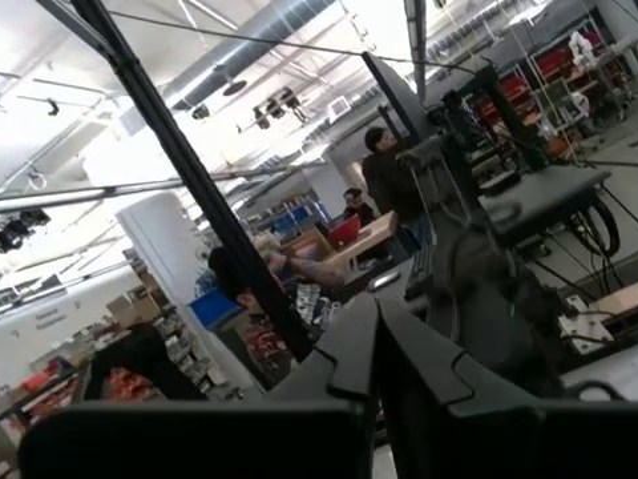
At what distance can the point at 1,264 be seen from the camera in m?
4.032

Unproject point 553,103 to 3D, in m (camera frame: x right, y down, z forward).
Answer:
(2.487, -1.444, 4.401)

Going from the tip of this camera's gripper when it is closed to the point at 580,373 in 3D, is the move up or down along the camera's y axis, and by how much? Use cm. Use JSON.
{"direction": "down", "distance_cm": 17.1}

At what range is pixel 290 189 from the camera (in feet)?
14.381

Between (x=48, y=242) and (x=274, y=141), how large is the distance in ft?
7.654

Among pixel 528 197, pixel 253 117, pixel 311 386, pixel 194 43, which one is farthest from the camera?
pixel 253 117

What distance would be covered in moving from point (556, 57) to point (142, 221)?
4.340m

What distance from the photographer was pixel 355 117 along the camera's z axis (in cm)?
434.9

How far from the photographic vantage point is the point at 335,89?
4.286 m

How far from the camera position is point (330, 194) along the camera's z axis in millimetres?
4446

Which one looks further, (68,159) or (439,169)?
(68,159)

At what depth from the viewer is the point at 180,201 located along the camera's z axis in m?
3.454

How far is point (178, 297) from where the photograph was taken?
3.210 metres

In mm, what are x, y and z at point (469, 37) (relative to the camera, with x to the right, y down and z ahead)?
(1548, -2064, 4299)

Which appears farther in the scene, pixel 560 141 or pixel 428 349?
pixel 560 141

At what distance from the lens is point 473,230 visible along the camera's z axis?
38.5 cm

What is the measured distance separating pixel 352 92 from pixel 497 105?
10.475ft

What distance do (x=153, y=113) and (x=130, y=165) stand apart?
9.913 ft

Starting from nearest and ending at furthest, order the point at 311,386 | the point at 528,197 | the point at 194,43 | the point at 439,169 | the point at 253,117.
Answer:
the point at 311,386 < the point at 439,169 < the point at 528,197 < the point at 194,43 < the point at 253,117

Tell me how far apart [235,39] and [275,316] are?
2.894 meters

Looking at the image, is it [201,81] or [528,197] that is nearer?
[528,197]

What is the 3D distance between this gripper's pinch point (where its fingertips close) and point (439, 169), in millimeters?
379

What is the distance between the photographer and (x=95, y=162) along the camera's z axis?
3.352 meters

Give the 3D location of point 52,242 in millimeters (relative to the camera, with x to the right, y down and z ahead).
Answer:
(-2507, 32, 4109)

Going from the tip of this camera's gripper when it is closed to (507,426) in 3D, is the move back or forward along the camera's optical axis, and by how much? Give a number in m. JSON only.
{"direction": "back", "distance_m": 0.067}

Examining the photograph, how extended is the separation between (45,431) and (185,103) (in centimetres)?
356.3

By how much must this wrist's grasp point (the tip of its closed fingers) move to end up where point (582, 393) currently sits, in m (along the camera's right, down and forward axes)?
(0.329, 0.182, 0.430)
